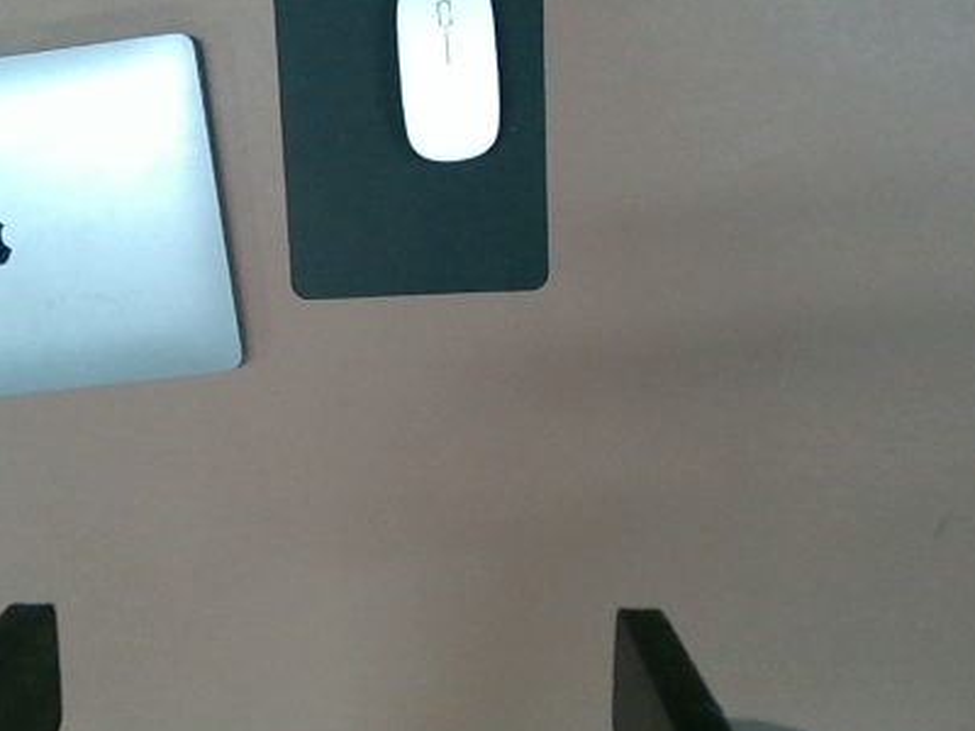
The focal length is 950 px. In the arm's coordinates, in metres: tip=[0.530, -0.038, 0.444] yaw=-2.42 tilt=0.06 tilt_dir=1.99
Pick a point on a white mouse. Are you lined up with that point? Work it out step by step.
White mouse: pixel (449, 81)
Where the gripper would land: (391, 296)
Offset right in the picture ≈ 0.038 m
Offset up in the picture ≈ 0.133 m
Picture right, in the arm's axes = (cos(yaw), sin(yaw)) = (cos(-2.42), sin(-2.42)) = (-0.751, -0.661)
Picture up, in the arm's axes = (-sin(yaw), cos(yaw)) = (0.661, -0.751)
Move = offset right × picture right + offset up × picture up = 0.038 × (-0.751, -0.661) + 0.133 × (0.661, -0.751) = (0.059, -0.125) m
New position = tip + move = (0.530, -0.038) + (0.059, -0.125) = (0.589, -0.163) m
Distance to move = √(0.059² + (-0.125)²) = 0.138 m
Lined up (within 0.02 m)? 0.138 ≥ 0.02, so no
